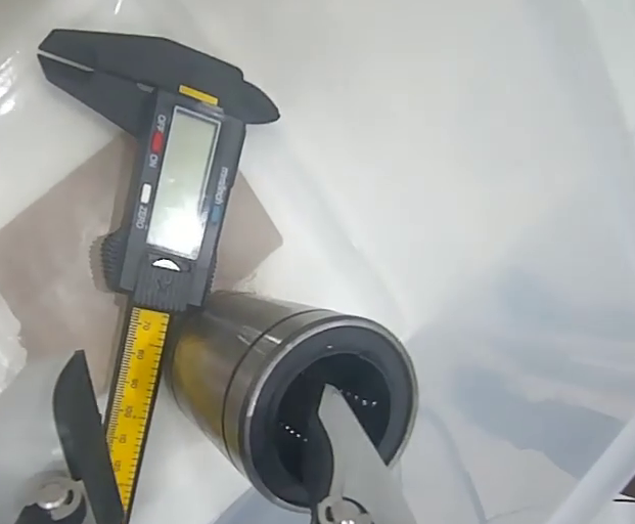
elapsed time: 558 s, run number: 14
Quick one: how much further out is pixel (339, 251) than the digital caliper at (175, 191)? Use cm.
5.4
Need depth of the steel linear bearing at (261, 356) from the camera. Use cm.
11.7
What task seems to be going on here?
A gripper seems to be reaching for or handling a hollow metal cylinder.
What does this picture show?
A black digital caliper with a yellow scale lies beside a shiny metal cylinder with a dark hollow end, with gripper fingers reaching in from the bottom edge.
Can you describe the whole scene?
A black digital caliper with a blank display and a yellow scale rests on a pale surface, with a brownish patch behind it. Next to it is a shiny metal cylinder with a dark ring and an open bore facing the camera. Gripper fingers come in from the bottom, one of them in front of the cylinder's opening.
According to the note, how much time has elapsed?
The elapsed time is 558 s.
Is the camera more than 20 cm away from pixel (135, 255)?
nope
